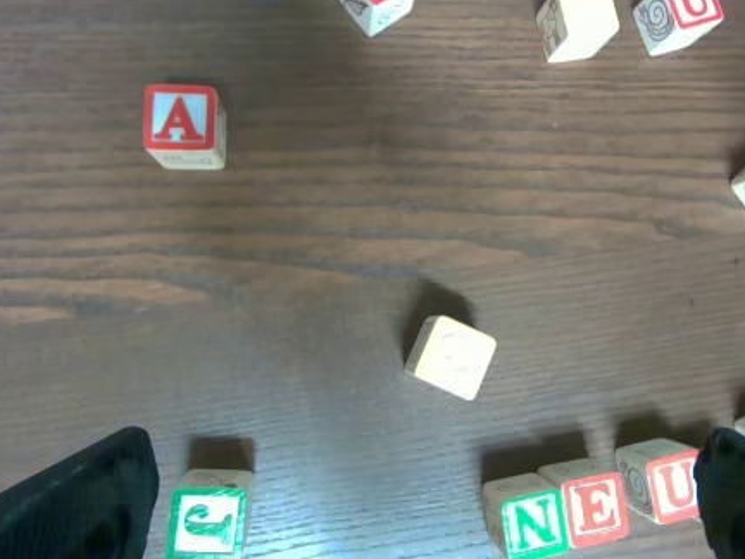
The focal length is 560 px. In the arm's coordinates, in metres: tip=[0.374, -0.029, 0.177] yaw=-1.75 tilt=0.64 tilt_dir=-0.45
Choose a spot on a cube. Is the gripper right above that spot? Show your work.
Cube: pixel (185, 119)
Going straight down, the gripper lands at: (345, 388)
Error right in the image ≈ -0.076 m
Error up in the image ≈ 0.115 m
Image right, in the arm's axes = (cos(yaw), sin(yaw)) = (cos(-1.75), sin(-1.75)) = (-0.178, -0.984)
Image up, in the arm's axes = (-sin(yaw), cos(yaw)) = (0.984, -0.178)
Move = error right × image right + error up × image up = -0.076 × (-0.178, -0.984) + 0.115 × (0.984, -0.178) = (0.127, 0.054) m
New position = tip + move = (0.374, -0.029) + (0.127, 0.054) = (0.501, 0.025) m
Length of the move = √(0.127² + 0.054²) = 0.138 m
Lined up (within 0.02 m)? 0.138 ≥ 0.02, so no
